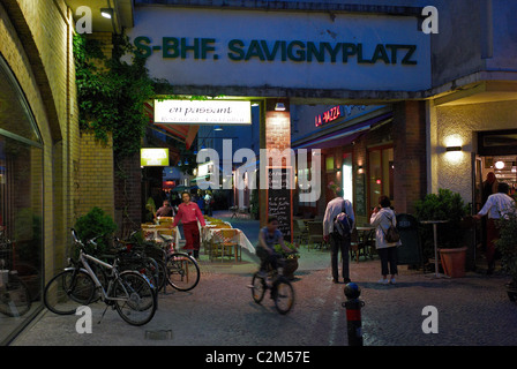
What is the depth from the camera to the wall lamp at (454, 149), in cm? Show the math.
Opposite edges: (445, 149), (462, 148)
True size across the line of sight ≈ 39.9 cm
Size in the image = sqrt((462 - 445)^2 + (149 - 148)^2) = 17 px
Focal length ≈ 520 px
Distance = focal length * true size / size in the image = 520 * 39.9 / 17 = 1220.5 cm
